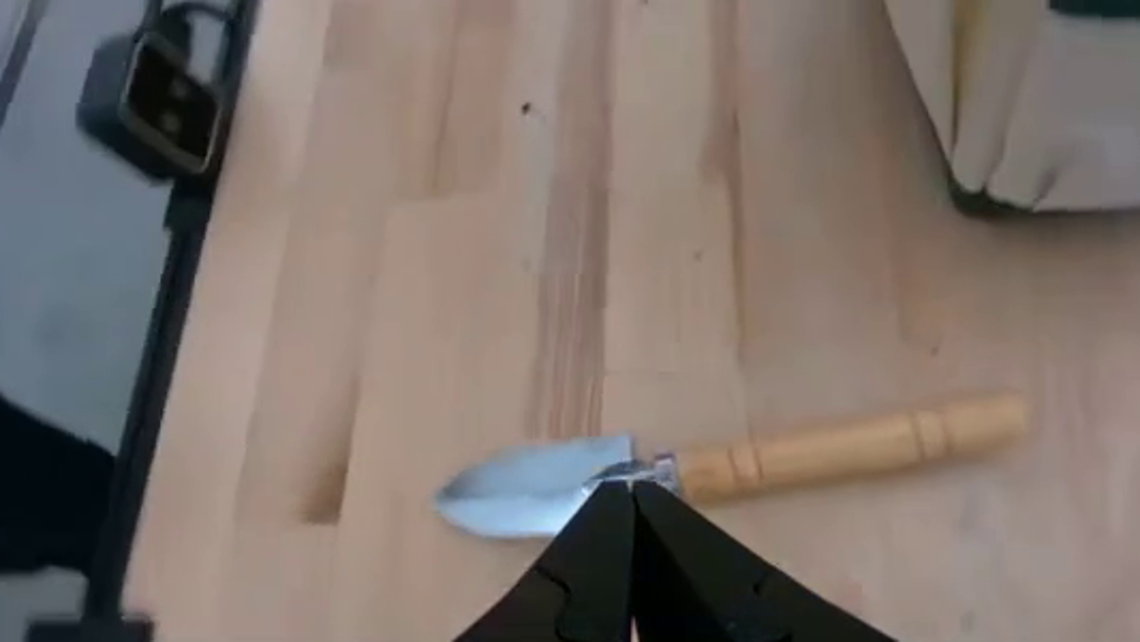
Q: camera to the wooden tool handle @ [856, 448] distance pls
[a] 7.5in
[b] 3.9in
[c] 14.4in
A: a
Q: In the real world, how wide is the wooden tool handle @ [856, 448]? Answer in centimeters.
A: 1.6cm
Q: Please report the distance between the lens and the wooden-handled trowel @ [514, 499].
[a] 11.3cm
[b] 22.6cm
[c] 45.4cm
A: b
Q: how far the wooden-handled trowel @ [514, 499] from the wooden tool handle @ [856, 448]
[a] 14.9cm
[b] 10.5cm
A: b
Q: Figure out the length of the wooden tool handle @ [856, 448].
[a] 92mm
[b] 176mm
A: a
